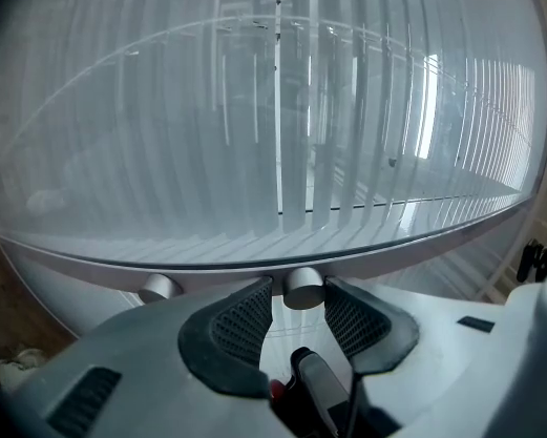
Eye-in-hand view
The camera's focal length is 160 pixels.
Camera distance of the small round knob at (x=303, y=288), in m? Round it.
About 0.09 m

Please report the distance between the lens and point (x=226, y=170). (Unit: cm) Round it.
About 12 cm

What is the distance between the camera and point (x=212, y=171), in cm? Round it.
About 12 cm

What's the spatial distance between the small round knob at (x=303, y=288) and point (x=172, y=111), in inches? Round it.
About 6 in

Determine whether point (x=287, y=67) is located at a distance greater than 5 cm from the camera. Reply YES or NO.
YES

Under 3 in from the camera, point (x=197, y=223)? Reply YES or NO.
NO

